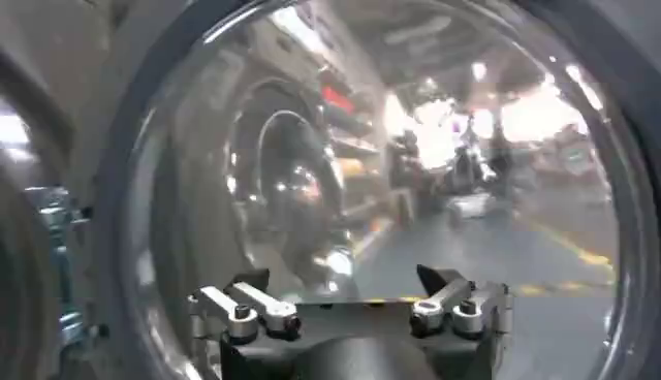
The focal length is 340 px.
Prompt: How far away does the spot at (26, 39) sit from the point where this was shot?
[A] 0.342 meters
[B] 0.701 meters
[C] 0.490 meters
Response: A

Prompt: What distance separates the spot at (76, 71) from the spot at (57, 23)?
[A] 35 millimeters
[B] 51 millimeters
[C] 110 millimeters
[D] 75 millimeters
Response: B

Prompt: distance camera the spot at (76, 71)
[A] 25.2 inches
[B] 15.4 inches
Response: B

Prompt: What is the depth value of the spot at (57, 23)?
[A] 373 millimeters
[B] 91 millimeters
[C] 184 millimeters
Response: A

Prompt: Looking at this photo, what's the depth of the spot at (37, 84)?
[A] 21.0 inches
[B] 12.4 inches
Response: B

